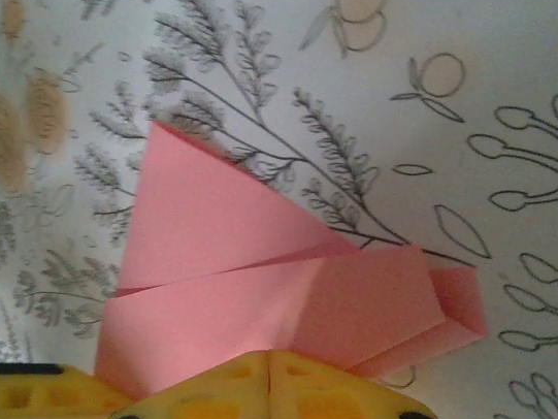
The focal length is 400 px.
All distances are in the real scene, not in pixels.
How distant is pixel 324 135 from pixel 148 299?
0.074 m

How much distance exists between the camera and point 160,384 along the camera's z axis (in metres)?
0.121

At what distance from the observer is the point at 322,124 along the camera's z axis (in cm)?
8.0

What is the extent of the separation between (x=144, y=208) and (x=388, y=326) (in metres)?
0.074

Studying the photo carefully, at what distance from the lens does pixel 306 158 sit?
8.3 cm

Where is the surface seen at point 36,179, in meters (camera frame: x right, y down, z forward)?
(-0.094, -0.012, 0.152)

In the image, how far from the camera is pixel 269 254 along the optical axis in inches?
3.59

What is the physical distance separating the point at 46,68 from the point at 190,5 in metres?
0.071

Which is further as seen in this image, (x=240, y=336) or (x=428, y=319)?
(x=240, y=336)

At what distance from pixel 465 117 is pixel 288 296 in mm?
50

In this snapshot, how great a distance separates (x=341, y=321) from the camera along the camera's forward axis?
8.2cm

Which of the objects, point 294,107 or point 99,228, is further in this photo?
point 99,228

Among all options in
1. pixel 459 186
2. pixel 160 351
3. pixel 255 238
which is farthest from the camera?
pixel 160 351

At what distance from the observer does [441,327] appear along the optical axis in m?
0.073

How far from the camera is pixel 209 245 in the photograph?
101 mm

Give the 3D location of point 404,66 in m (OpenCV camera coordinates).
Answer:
(0.021, -0.024, 0.069)

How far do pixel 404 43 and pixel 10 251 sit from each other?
189 mm

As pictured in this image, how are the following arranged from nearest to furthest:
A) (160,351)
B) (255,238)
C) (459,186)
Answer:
(459,186), (255,238), (160,351)

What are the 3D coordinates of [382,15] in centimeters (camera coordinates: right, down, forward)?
(1.8, -3.3, 7.0)

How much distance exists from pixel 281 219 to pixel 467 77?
0.044 m

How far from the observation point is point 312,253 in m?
0.085

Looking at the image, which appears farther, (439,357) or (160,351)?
(160,351)

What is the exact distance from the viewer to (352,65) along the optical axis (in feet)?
0.244
